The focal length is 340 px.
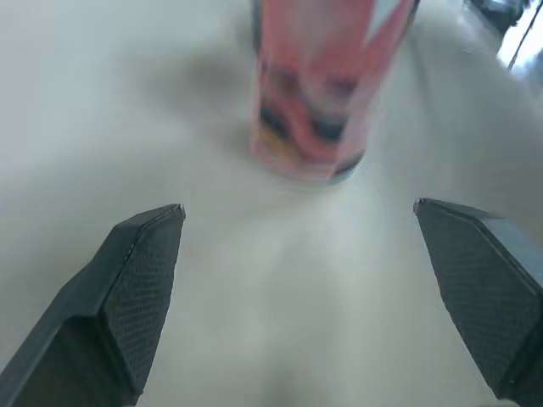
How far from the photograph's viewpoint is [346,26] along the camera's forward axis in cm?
10.5

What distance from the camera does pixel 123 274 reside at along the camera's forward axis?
0.063 m

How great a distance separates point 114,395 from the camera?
64 millimetres

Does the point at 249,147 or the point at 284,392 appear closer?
the point at 284,392

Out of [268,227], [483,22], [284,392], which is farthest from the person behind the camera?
[483,22]

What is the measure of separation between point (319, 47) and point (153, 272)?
8.9cm

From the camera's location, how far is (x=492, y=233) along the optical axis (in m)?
0.067

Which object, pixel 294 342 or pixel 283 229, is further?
pixel 283 229

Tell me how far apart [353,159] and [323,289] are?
0.070 m

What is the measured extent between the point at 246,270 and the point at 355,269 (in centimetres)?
4.5

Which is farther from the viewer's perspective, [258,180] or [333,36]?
[258,180]

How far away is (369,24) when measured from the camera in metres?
0.105

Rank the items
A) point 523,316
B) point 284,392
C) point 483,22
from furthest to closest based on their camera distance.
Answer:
point 483,22
point 284,392
point 523,316

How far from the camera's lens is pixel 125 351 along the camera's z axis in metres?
0.061

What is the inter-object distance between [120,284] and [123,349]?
12 millimetres

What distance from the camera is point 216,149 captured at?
0.182 m

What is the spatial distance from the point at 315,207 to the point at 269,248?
0.033m

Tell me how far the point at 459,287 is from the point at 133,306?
73 mm

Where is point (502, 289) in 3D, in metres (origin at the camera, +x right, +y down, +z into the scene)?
(0.044, 0.017, 0.063)

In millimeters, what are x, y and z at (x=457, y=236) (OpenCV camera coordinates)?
(44, 8, 78)

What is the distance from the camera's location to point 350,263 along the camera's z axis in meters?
0.138

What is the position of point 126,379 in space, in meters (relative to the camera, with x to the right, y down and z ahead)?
(-0.028, 0.034, 0.063)

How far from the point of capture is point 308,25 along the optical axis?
4.25 inches
